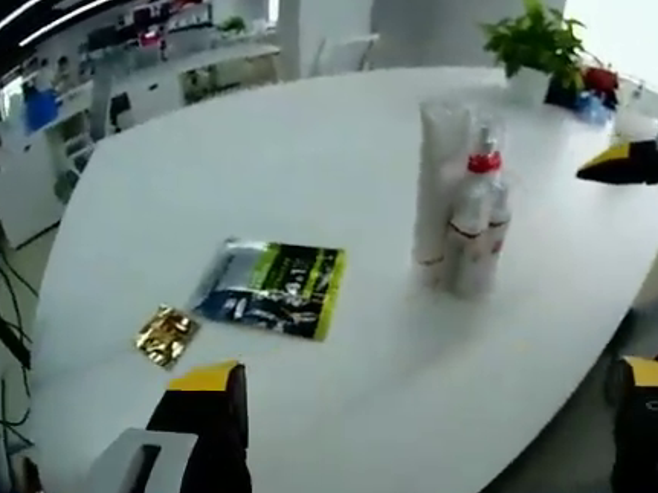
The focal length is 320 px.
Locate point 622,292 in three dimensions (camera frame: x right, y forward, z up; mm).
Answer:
(337, 262, -63)

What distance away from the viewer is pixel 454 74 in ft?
3.748

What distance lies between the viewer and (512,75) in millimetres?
773

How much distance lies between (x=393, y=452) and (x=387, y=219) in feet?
0.930

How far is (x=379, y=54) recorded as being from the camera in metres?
3.080

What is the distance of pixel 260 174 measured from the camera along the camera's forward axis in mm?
528

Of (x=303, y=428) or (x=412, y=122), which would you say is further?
(x=412, y=122)

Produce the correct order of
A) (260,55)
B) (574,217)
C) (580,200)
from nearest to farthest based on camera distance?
(574,217) < (580,200) < (260,55)

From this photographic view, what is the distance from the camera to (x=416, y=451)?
0.200 meters

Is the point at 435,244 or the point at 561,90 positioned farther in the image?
the point at 561,90

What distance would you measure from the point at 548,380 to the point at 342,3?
3.031 meters

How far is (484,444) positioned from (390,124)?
0.643 m

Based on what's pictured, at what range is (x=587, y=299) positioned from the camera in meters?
0.268

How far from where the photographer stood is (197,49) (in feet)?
12.066

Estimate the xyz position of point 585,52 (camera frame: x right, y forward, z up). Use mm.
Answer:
(779, 653, 641)

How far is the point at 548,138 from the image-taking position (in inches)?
24.23

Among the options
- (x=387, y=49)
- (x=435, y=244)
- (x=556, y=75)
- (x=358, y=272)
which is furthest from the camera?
(x=387, y=49)

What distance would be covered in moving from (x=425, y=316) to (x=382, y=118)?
55.2 cm

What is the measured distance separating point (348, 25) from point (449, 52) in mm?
981

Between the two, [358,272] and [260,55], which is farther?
[260,55]

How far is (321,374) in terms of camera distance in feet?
0.856

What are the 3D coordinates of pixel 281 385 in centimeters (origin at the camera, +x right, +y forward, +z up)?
(-4.6, 25.7, -11.6)

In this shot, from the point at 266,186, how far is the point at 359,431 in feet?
1.243
